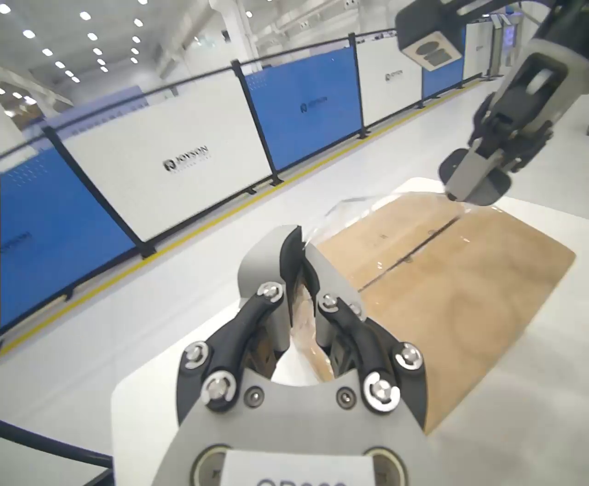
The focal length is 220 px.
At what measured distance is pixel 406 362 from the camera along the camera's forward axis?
0.068m

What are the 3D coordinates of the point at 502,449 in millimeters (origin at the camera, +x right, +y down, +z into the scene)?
(241, 248, 225)

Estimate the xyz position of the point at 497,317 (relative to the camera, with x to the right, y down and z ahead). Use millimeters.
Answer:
(185, 70, 196)

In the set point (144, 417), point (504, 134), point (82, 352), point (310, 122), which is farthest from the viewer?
point (310, 122)

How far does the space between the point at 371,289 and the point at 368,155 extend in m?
2.520

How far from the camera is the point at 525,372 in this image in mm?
276

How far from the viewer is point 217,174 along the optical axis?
7.029 ft

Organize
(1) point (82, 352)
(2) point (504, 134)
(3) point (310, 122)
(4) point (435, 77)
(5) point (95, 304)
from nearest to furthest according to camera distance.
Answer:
1. (2) point (504, 134)
2. (1) point (82, 352)
3. (5) point (95, 304)
4. (3) point (310, 122)
5. (4) point (435, 77)

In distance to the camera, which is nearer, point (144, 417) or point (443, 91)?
point (144, 417)

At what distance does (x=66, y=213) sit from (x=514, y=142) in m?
2.423

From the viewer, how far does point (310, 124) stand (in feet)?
8.087

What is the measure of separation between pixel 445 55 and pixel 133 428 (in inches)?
25.95

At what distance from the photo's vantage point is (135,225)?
1.891 meters

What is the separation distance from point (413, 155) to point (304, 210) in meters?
1.279

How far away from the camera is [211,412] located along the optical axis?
5.7 cm

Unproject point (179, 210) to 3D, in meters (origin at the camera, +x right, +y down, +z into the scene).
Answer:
(-1.154, -0.312, 2.067)

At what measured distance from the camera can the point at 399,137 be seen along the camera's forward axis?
2.610 m

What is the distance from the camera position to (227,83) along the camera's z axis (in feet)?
6.103

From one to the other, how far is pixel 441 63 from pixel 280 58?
2.623 m

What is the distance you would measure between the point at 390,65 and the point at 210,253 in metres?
3.156

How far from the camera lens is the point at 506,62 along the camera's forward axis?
3955 mm

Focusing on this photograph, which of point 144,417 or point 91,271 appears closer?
point 144,417

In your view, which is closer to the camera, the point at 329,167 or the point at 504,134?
the point at 504,134
